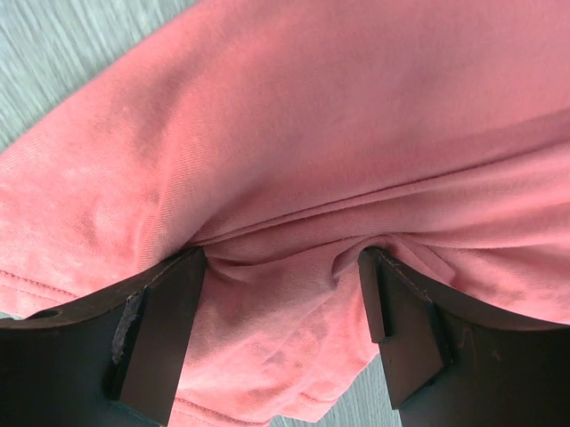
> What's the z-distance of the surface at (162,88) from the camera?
100 mm
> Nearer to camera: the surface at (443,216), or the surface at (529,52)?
the surface at (529,52)
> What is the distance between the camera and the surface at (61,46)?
97 mm
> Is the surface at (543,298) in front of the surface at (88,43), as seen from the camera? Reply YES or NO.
NO
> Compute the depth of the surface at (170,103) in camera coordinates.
102 mm
